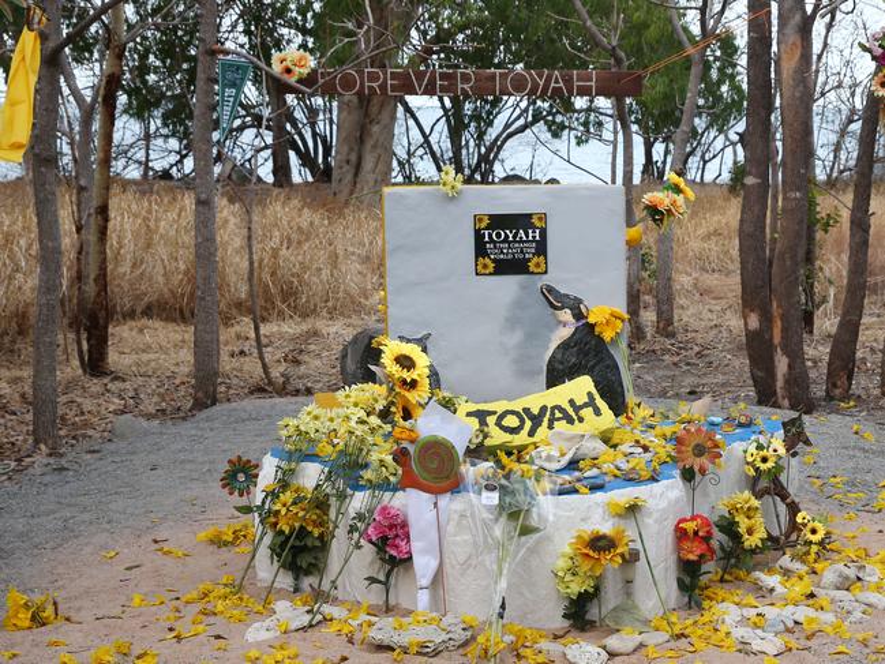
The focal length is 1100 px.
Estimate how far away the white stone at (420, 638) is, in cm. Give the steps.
Edges: (368, 632), (471, 636)
Physical size ≈ 33.9 cm
Size in pixels = √((471 − 368)² + (636 − 632)²) = 103 px
Distance = focal length × physical size ÷ size in pixels = 1100 × 33.9 ÷ 103 = 362.0 cm
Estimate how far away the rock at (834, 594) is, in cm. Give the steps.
Edges: (814, 593), (854, 597)
Physical size ≈ 14.9 cm
Size in pixels = √((854 − 814)² + (597 − 593)²) = 40 px
Distance = focal length × physical size ÷ size in pixels = 1100 × 14.9 ÷ 40 = 409.8 cm
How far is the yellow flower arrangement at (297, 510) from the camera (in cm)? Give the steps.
Edges: (266, 519), (329, 519)
Physical size ≈ 23.9 cm
Size in pixels = 329 − 266 = 63 px
Distance = focal length × physical size ÷ size in pixels = 1100 × 23.9 ÷ 63 = 417.3 cm
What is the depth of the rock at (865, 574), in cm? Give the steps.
Edges: (847, 566), (879, 570)
Physical size ≈ 12.4 cm
Size in pixels = √((879 − 847)² + (570 − 566)²) = 32 px
Distance = focal length × physical size ÷ size in pixels = 1100 × 12.4 ÷ 32 = 426.2 cm
